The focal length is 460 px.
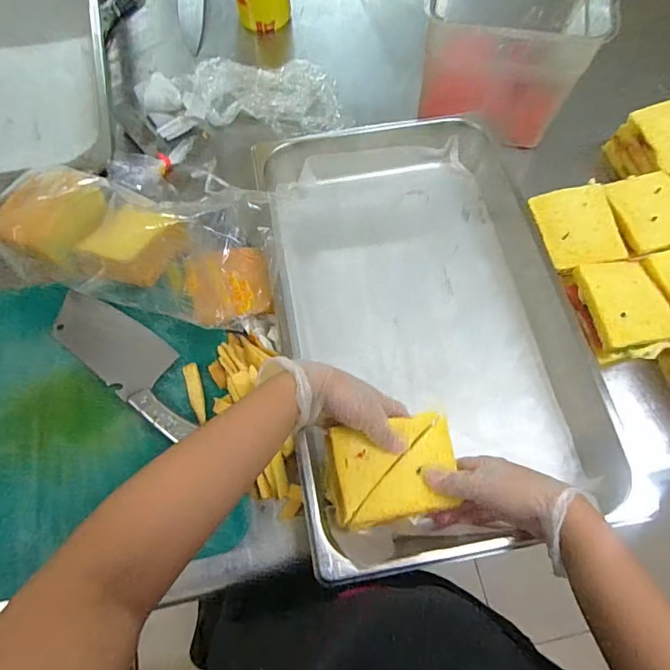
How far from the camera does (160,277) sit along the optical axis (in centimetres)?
53.7

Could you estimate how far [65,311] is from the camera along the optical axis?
54.6 centimetres

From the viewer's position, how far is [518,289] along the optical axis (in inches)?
22.68

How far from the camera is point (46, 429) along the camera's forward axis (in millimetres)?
498

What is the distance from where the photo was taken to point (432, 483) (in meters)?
0.408

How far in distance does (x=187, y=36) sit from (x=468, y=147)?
0.540m

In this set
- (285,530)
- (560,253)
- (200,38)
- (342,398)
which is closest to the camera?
(342,398)

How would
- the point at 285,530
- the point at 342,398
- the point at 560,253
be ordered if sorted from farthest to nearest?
1. the point at 560,253
2. the point at 285,530
3. the point at 342,398

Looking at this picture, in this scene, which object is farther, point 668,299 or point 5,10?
point 5,10

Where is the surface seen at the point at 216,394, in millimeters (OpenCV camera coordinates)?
(-131, 65, 505)

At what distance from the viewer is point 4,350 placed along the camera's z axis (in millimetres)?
533

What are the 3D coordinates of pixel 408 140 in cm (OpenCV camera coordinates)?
(10.4, -27.4, 64.2)

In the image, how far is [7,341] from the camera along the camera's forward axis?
537 millimetres

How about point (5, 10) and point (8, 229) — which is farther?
point (5, 10)

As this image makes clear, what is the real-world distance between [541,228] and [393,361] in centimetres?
24.2

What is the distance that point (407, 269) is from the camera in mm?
610

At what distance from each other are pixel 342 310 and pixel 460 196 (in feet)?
0.811

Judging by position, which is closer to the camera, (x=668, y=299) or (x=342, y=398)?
(x=342, y=398)

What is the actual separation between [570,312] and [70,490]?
0.571 metres

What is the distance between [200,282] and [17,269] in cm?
23.0

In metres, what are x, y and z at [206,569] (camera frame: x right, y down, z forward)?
(-0.131, 0.239, 0.464)

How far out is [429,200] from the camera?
653mm

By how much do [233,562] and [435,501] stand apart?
218 mm
